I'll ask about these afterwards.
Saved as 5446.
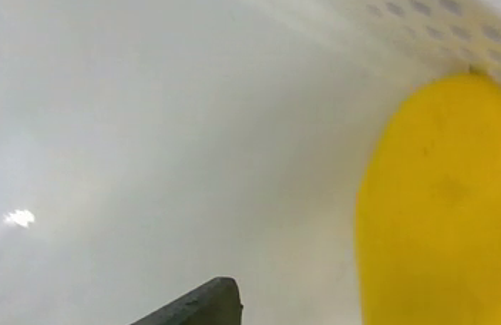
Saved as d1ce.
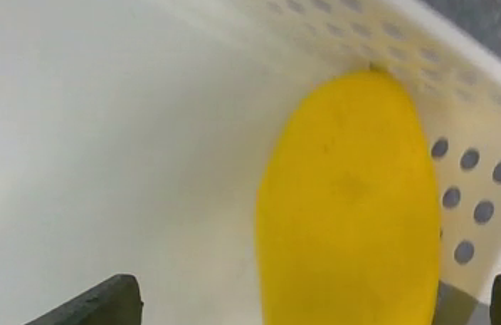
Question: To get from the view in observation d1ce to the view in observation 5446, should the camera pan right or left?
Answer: left

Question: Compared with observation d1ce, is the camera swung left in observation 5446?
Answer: yes

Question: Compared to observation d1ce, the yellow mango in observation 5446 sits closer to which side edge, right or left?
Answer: right

